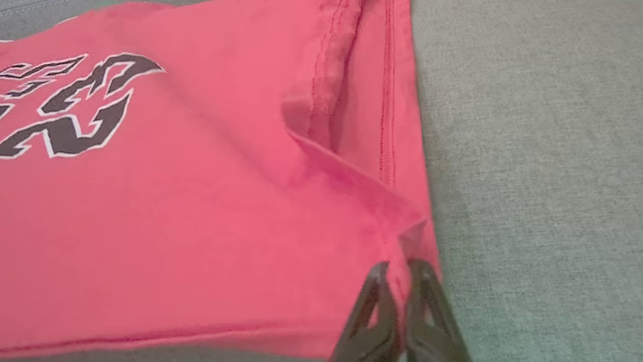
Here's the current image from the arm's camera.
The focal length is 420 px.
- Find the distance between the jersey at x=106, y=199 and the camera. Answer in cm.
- Approximately 20.6cm.
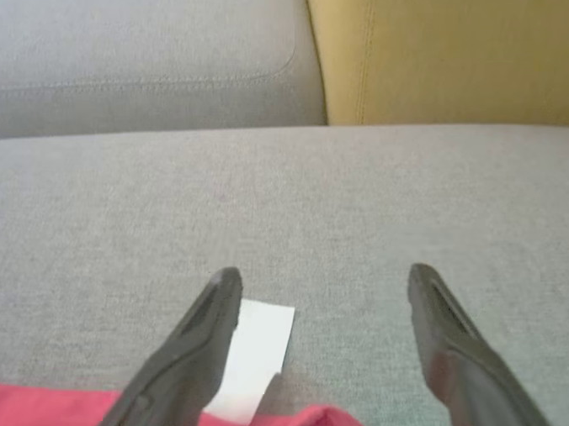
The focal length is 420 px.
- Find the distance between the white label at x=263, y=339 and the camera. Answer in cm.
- Approximately 18.1cm.
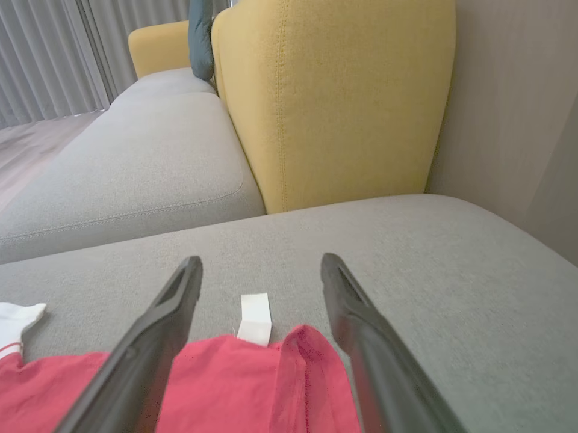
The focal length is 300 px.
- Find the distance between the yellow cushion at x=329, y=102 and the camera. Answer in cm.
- Approximately 46.3cm.
